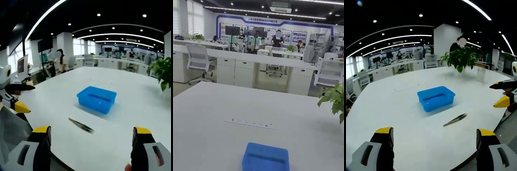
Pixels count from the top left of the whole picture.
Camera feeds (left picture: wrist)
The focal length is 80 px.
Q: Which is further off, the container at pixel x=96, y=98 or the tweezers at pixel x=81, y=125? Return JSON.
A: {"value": "container"}
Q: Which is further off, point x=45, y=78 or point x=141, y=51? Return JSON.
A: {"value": "point x=141, y=51"}
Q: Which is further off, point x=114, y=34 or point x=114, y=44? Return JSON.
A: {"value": "point x=114, y=44"}
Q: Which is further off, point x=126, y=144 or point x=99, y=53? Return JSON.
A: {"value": "point x=99, y=53"}
